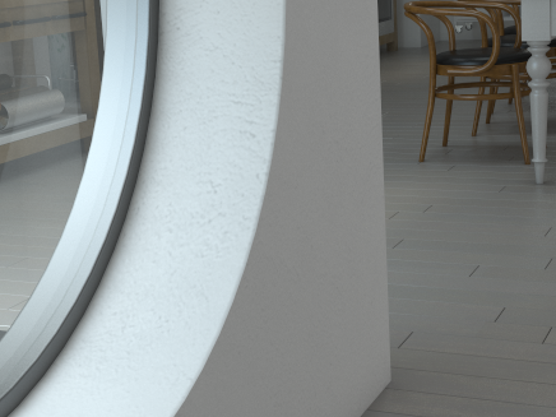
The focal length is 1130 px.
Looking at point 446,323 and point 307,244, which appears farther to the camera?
point 446,323

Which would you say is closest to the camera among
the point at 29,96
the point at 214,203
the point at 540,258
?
the point at 214,203

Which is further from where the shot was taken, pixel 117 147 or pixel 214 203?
pixel 117 147

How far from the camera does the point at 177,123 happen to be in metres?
2.09

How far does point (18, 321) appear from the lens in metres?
17.5

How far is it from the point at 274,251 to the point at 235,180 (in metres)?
0.15

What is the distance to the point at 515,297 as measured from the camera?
325 cm

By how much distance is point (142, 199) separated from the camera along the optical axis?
2.06 metres

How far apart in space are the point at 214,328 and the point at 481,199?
2796 mm

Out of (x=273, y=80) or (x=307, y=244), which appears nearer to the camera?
(x=273, y=80)

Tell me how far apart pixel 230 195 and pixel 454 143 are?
3.87 m

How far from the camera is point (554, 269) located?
3499mm

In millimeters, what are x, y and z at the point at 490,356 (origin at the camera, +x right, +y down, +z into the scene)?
(522, 363, 2810)

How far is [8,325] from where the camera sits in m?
33.9

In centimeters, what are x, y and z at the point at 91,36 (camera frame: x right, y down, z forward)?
(-583, -537, 3496)

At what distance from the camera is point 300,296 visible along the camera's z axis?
7.04 ft

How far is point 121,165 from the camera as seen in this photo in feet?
6.77

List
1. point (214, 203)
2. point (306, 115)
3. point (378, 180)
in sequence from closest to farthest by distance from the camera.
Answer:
point (214, 203), point (306, 115), point (378, 180)

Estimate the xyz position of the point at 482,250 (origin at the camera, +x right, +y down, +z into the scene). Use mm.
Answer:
(674, 138, 3753)

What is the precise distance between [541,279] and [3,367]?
15.0 m

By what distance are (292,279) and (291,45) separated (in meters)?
0.43

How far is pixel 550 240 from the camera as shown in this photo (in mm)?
3834

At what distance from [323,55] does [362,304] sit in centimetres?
58
